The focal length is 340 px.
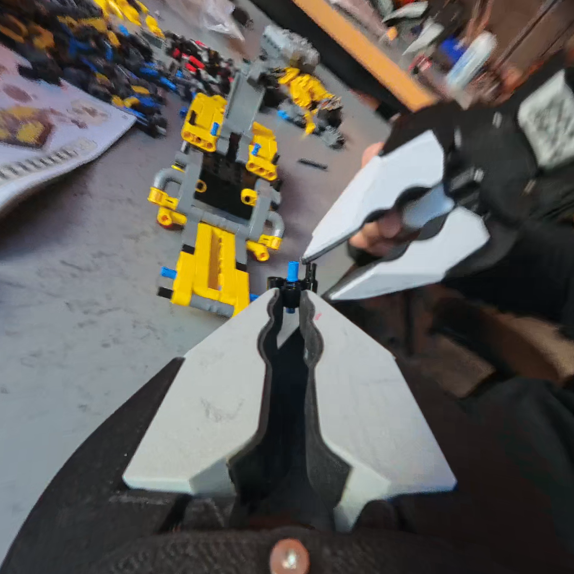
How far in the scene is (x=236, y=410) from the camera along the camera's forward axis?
76 mm

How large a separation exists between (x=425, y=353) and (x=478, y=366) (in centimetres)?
7.0

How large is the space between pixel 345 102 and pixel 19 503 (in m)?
0.715

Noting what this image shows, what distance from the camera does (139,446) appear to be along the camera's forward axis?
67 millimetres

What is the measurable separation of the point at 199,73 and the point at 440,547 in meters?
0.435

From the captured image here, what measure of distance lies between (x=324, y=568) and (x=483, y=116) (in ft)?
0.763

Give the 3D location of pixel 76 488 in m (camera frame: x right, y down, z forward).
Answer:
(-0.039, 0.038, 0.059)

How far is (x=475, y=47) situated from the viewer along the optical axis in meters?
1.018

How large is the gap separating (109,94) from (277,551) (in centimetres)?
32.4

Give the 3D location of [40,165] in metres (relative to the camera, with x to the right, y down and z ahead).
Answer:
(-0.133, -0.063, 0.195)

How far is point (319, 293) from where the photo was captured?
0.263m

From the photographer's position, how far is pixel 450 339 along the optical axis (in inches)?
15.71

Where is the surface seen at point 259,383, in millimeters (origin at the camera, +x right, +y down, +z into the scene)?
(-7, 25, 84)

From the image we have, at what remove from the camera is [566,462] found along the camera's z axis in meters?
0.190

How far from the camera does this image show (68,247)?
0.598 ft

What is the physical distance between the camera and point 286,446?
0.168 m

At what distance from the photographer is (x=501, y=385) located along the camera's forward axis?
28.5cm
